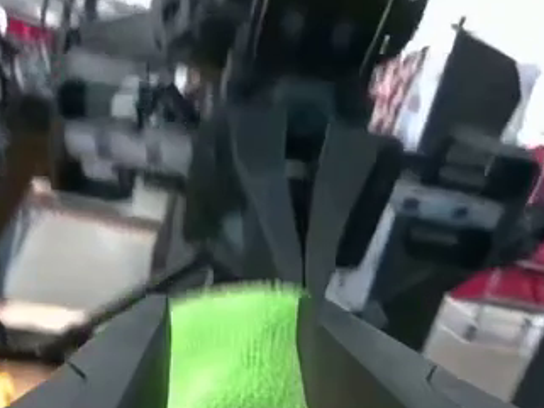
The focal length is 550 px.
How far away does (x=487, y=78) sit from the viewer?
238.8cm

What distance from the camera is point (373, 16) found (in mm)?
207

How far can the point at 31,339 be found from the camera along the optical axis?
2.342 feet

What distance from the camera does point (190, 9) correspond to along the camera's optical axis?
296mm

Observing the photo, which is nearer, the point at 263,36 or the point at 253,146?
the point at 253,146

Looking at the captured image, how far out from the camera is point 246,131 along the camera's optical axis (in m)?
0.192

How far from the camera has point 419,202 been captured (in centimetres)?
23.2

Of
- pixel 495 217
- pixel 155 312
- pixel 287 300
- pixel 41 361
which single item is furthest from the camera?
pixel 41 361

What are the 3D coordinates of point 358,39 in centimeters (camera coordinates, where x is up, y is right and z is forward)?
(6.1, 3.1, 21.3)

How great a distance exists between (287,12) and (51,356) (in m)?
0.657

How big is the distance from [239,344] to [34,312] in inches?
30.91

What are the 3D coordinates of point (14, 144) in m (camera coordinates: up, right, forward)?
(0.058, -0.248, 0.503)

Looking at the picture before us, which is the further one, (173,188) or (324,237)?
(173,188)

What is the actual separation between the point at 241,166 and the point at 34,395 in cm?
12.9

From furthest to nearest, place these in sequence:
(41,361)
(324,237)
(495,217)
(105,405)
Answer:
1. (41,361)
2. (495,217)
3. (324,237)
4. (105,405)

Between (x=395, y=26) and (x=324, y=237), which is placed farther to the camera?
(x=395, y=26)

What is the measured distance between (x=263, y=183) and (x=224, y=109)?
32 millimetres

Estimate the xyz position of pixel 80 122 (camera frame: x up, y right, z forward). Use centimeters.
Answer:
(3.2, -7.5, 20.7)

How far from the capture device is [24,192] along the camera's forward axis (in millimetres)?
553

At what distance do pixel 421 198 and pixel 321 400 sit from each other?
0.494ft

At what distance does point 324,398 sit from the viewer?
3.56 inches

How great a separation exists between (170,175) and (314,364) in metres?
0.134

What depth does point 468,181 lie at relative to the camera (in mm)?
231
